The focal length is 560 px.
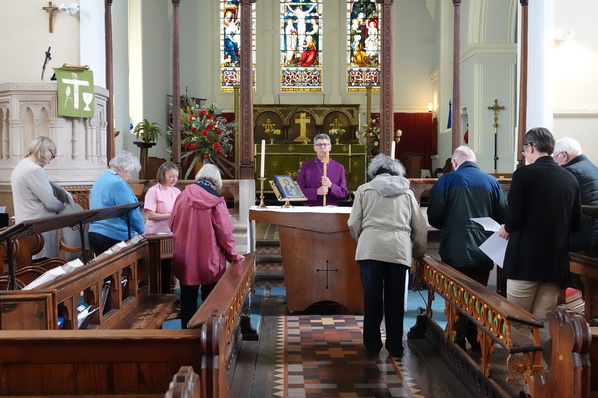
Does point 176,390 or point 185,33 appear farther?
point 185,33

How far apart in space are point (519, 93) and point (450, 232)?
167 inches

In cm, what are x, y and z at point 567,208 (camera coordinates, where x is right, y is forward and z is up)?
(141, 292, -5)

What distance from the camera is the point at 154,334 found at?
190 cm

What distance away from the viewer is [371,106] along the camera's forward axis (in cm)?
1427

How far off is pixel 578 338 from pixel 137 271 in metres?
3.24

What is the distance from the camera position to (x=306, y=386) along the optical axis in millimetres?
3208

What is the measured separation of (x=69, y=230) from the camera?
5.51m

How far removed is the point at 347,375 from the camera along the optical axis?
11.1ft

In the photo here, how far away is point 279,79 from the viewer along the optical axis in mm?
14426

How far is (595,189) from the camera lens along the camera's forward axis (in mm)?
3779

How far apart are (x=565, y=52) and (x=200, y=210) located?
5.69 metres

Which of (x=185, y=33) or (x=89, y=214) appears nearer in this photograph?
(x=89, y=214)

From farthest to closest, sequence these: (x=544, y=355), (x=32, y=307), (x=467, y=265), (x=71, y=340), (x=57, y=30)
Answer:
(x=57, y=30)
(x=467, y=265)
(x=544, y=355)
(x=32, y=307)
(x=71, y=340)

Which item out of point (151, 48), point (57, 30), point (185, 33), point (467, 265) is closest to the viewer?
point (467, 265)

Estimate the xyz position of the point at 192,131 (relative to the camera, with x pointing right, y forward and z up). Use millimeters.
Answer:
(-1495, 7856, 942)

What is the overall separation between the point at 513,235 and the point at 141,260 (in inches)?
106

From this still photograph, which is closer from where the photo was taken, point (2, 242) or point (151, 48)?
point (2, 242)

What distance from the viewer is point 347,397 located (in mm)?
3022

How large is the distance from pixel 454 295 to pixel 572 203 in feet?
2.61

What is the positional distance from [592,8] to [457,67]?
6.97 ft

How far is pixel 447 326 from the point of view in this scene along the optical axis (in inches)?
136

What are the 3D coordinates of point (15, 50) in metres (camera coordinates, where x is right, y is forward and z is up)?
(-3.26, 6.43, 1.71)
